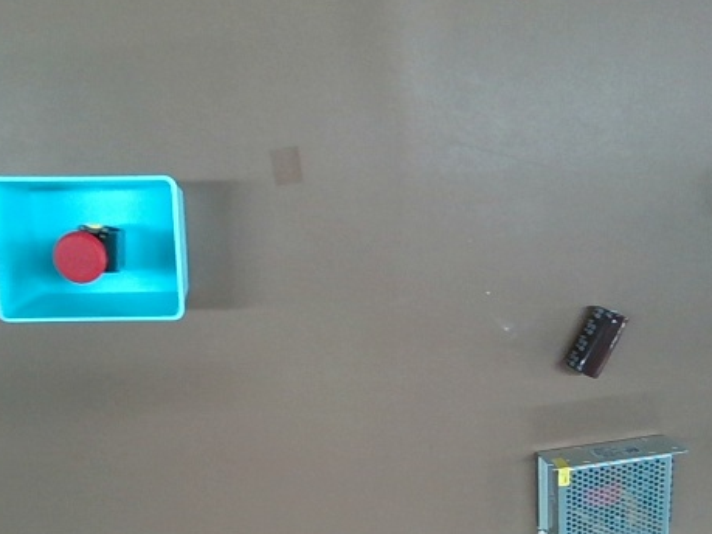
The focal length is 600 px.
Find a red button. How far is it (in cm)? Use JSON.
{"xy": [78, 255], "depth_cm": 44.3}
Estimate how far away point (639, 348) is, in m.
0.564
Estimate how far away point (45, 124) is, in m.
0.488
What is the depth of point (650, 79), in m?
0.494
